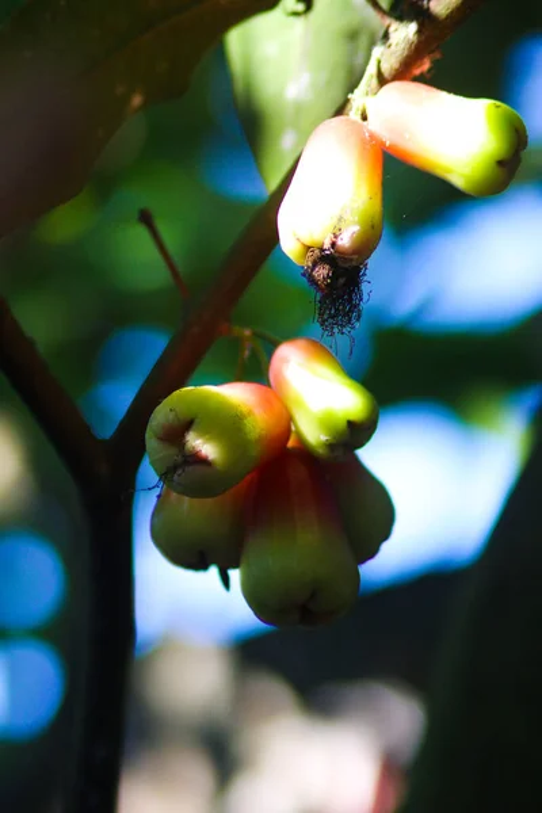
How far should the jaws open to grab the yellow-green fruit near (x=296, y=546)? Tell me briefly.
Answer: The yellow-green fruit near (x=296, y=546) is approximately 3cm in width.
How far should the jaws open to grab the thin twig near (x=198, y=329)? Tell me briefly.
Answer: The thin twig near (x=198, y=329) is approximately 1cm in width.
